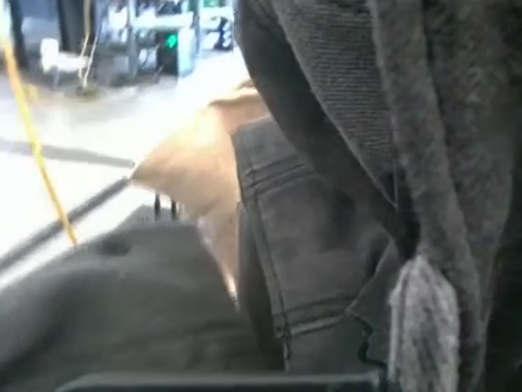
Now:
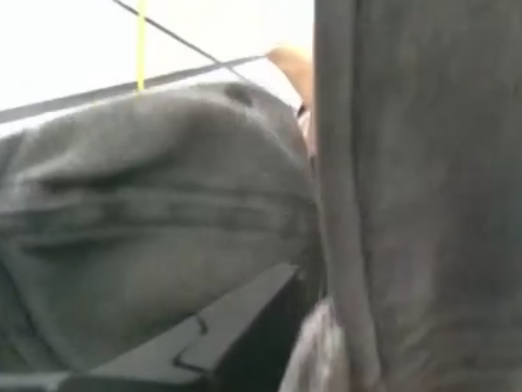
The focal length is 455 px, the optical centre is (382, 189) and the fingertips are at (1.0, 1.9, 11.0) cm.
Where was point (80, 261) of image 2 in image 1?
out of view
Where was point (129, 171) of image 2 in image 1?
[4, 369]
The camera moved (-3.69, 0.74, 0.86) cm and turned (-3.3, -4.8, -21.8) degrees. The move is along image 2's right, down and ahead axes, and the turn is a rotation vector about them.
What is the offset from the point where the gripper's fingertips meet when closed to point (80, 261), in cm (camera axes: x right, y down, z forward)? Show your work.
In image 1: out of view, so can't triangulate
Depth by eye: about 12.5 cm
Right of the camera = (x - centre x) * depth / focal length = (80 - 382) * 12.5 / 455 = -8.3 cm
Down from the camera = (y - centre y) * depth / focal length = (261 - 189) * 12.5 / 455 = 2.0 cm
From the fingertips = (right, down, depth) - fingertips = (-8.3, 2.0, 12.5) - (1.0, 1.9, 11.0) = (-9.3, 0.1, 1.5) cm
Between the fingers? no
